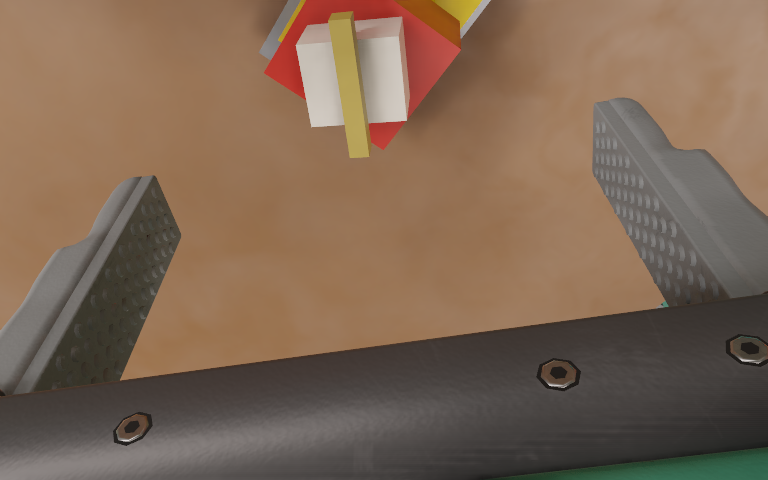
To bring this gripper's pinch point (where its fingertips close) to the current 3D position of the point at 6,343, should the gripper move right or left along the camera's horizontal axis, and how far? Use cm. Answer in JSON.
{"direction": "left", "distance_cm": 6.6}

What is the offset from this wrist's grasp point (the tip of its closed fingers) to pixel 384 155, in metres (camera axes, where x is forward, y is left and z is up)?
(0.123, -0.003, 0.021)

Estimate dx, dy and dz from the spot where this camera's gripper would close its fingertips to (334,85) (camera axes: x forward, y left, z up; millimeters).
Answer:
(27, 12, 29)

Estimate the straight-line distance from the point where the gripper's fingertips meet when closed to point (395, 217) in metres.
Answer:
0.143

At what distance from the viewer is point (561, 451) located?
6.4 centimetres

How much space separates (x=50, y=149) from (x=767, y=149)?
1.058 feet

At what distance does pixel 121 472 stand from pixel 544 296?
0.918ft

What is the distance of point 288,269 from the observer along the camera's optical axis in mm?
331

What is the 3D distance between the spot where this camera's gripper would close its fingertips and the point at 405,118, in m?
0.038

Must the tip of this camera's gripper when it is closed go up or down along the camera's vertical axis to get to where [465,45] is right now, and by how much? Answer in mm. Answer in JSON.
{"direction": "up", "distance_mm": 61}

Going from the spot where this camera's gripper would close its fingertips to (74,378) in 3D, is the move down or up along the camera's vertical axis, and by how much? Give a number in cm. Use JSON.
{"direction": "down", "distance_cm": 4.2}

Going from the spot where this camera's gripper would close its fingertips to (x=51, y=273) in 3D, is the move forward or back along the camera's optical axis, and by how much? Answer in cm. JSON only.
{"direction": "back", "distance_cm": 3.3}

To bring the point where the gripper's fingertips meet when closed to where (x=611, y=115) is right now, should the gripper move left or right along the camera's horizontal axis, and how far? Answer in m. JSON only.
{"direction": "right", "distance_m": 0.055}

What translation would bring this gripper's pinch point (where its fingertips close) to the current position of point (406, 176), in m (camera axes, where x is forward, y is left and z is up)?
(0.129, -0.013, 0.012)

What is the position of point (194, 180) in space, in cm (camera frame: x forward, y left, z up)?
(30.3, 9.1, 2.8)

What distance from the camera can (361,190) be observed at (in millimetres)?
299

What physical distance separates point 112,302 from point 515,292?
23.1cm

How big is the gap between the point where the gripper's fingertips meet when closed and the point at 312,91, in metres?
0.044

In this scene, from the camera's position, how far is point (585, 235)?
303 mm

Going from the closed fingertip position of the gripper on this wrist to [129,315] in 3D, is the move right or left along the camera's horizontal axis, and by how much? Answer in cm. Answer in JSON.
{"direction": "left", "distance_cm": 5.3}
